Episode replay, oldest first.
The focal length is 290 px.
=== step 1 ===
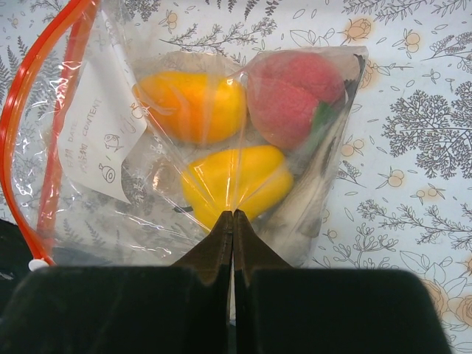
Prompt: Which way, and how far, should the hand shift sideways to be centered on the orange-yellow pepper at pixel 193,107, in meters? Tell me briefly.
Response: Roughly 0.033 meters to the left for the orange-yellow pepper at pixel 193,107.

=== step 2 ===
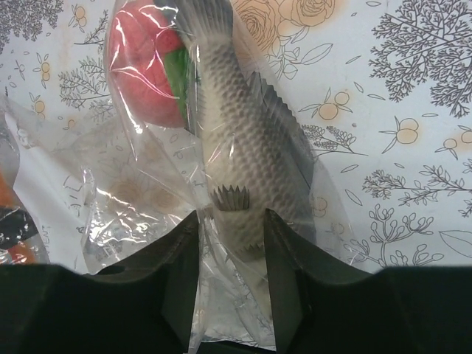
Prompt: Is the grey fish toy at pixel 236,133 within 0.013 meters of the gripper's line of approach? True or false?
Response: false

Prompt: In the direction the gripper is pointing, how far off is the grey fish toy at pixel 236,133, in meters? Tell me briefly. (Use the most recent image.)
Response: The grey fish toy at pixel 236,133 is 0.029 meters ahead.

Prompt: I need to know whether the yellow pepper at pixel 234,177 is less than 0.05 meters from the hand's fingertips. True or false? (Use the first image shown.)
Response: false

